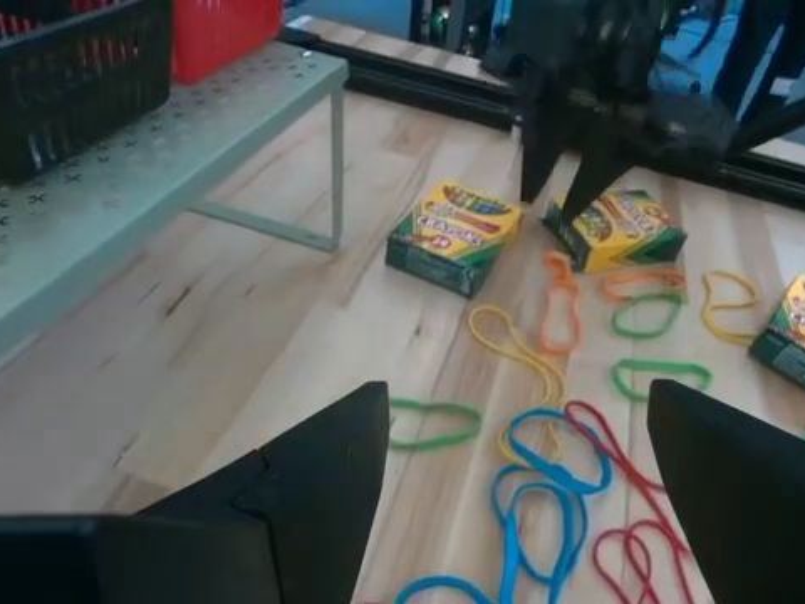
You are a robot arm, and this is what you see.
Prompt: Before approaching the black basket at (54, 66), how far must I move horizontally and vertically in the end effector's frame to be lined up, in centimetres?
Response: left: 15.6 cm and up: 7.0 cm

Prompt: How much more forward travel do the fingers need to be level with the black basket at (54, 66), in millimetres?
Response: 105 mm

